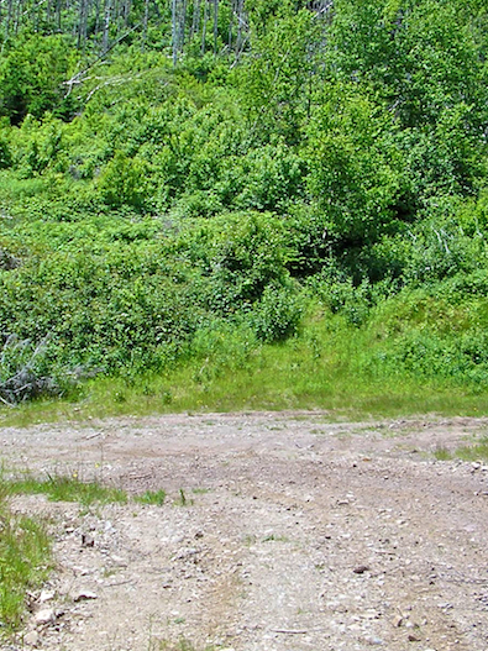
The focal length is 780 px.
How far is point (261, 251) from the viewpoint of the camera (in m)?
23.2

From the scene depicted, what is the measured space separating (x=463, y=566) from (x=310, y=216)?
18789 millimetres

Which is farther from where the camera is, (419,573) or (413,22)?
(413,22)

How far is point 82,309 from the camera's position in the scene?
19886 mm

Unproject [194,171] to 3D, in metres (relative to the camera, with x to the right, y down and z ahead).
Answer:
(-2.04, -6.38, 31.72)

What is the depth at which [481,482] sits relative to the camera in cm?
1070

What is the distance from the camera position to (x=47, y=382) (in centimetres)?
1800

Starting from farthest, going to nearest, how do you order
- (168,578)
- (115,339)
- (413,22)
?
(413,22)
(115,339)
(168,578)

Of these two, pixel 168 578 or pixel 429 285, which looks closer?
pixel 168 578

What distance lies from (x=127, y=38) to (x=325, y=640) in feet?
181

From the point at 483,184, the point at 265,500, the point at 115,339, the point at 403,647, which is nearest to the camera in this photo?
the point at 403,647

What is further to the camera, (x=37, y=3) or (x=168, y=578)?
(x=37, y=3)

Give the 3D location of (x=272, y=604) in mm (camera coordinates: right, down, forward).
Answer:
(220, 2179, 6468)

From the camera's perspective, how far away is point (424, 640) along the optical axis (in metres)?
5.95

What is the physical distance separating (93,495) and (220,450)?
3.70 meters

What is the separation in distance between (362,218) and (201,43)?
34.1 m

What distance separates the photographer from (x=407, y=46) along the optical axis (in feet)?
114

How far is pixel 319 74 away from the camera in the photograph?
36.6 meters

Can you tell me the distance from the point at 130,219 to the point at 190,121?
1125cm

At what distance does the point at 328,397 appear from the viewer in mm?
17669

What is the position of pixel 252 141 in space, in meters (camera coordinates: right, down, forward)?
(0.38, -8.06, 33.55)

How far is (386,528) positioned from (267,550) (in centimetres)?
146

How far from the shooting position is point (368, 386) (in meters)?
18.4
